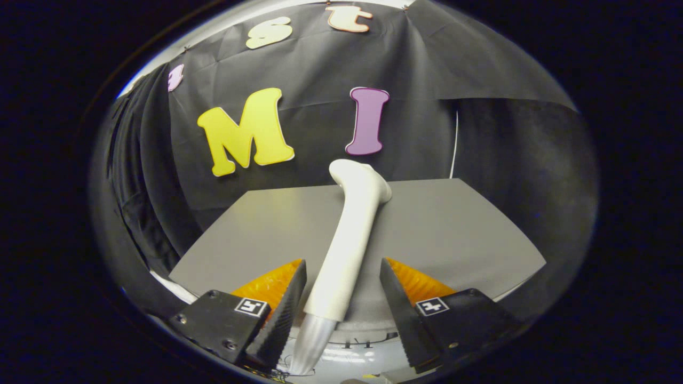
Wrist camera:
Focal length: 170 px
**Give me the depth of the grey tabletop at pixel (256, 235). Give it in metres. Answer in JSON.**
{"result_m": 0.213}

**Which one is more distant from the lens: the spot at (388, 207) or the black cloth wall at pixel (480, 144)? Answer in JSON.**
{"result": "black cloth wall at pixel (480, 144)"}

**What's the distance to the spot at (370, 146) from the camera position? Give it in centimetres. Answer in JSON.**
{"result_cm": 60.1}

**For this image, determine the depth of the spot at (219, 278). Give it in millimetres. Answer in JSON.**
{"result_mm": 129}

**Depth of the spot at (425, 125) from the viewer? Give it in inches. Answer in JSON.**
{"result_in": 20.2}

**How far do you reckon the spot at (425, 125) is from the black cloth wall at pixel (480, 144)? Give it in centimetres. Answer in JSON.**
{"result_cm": 21.4}

